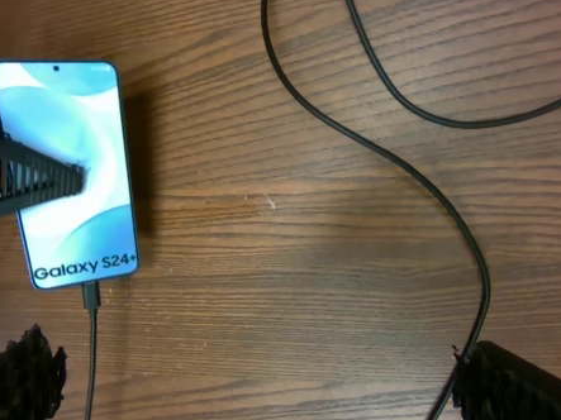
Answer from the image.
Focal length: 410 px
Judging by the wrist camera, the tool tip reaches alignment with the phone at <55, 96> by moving up.
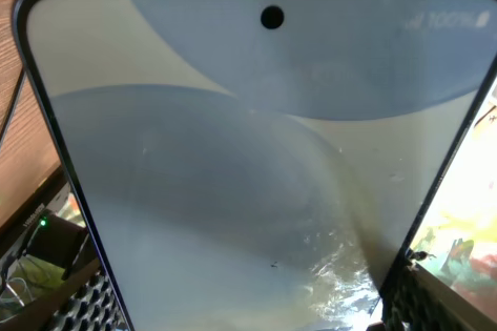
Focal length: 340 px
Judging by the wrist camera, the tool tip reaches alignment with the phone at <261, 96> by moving up.
